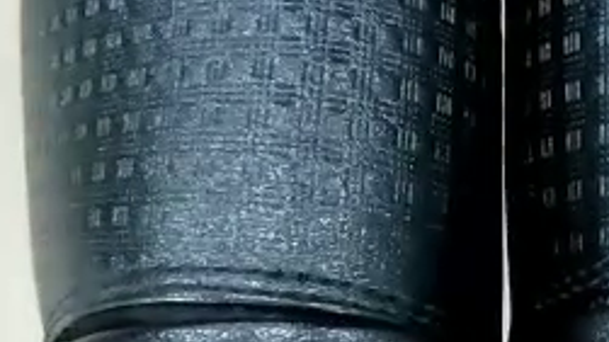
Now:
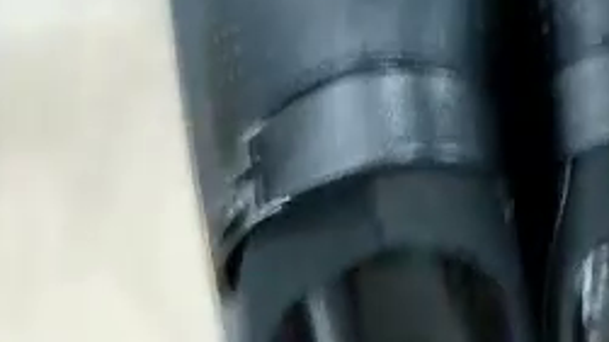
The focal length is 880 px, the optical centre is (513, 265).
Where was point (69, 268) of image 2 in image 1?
out of view
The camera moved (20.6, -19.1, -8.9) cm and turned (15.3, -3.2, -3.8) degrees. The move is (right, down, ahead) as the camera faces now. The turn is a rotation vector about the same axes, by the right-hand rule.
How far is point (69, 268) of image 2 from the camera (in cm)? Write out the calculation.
In image 1: out of view, so can't triangulate
Estimated depth ~ 35.0 cm
